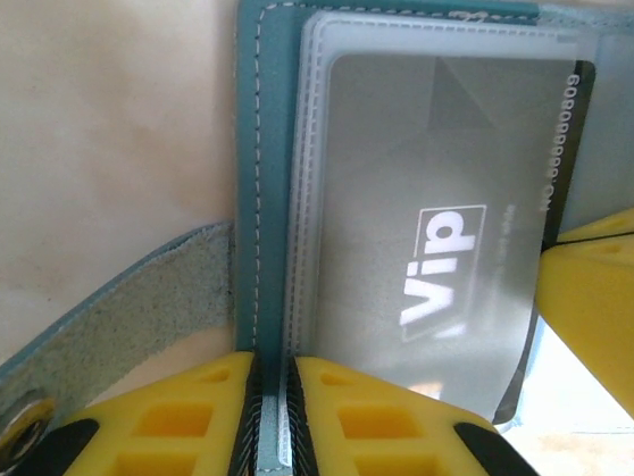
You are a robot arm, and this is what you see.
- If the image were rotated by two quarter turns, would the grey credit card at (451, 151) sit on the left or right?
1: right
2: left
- 2
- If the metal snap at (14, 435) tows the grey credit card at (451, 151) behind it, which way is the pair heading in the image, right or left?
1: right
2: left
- 2
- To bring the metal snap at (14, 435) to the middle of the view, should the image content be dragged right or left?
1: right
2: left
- 1
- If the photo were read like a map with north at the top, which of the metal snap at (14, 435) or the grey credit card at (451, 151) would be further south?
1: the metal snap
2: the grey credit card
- 1
